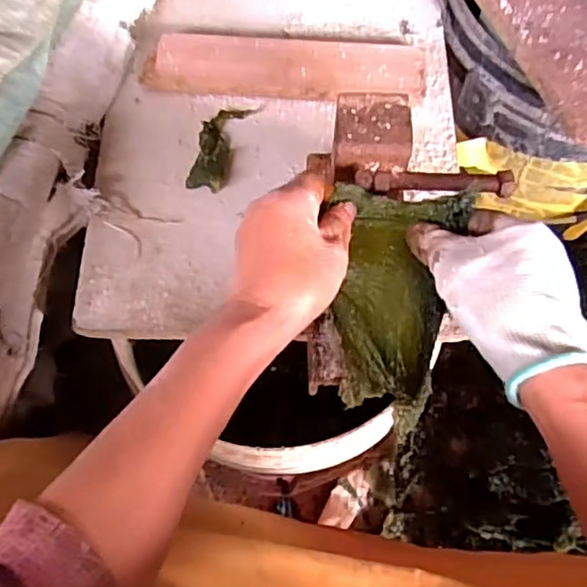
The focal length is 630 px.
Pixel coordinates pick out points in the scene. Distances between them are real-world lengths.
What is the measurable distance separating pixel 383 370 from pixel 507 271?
127 mm

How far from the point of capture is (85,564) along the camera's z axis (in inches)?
10.64

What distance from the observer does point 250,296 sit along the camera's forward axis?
0.354m

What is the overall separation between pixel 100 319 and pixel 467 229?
11.96 inches

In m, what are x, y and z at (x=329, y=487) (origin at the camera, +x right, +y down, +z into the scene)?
(0.045, 0.245, 0.796)

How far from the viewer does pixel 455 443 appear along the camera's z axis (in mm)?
777

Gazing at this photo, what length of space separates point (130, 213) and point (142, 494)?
0.326 m

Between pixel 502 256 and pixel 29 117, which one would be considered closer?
pixel 502 256

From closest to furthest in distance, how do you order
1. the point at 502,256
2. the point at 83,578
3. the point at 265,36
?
the point at 83,578 < the point at 502,256 < the point at 265,36

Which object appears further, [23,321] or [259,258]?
[23,321]

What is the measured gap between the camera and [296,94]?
601 millimetres

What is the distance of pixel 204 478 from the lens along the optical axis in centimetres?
78.5

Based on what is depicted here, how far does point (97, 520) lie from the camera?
27.8 cm

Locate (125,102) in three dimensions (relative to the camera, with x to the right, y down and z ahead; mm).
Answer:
(-167, -189, 611)

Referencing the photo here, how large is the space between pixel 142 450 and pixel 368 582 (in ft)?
0.913

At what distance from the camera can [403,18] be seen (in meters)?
0.647

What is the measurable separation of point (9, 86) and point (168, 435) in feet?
1.201

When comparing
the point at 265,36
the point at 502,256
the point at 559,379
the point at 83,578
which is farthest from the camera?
the point at 265,36

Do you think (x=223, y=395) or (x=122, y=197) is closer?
(x=223, y=395)

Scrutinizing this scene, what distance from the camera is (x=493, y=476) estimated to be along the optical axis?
711 mm

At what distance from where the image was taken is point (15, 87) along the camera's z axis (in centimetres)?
51.7

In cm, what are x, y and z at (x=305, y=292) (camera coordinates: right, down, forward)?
(0.7, -0.1, 36.0)

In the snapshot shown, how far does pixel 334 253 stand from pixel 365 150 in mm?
91
